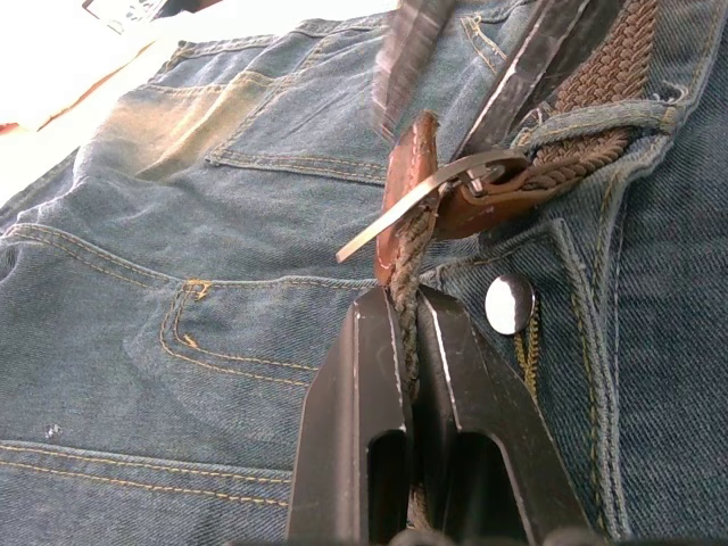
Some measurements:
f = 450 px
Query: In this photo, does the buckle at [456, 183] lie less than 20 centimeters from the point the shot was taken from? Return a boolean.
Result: true
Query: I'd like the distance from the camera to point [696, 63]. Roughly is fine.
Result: approx. 14 centimeters
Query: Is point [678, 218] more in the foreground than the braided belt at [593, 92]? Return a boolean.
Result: true
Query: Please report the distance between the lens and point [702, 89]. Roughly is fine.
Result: approx. 14 centimeters
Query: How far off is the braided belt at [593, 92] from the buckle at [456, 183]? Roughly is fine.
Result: approx. 8 centimeters
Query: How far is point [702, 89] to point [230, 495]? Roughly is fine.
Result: approx. 19 centimeters
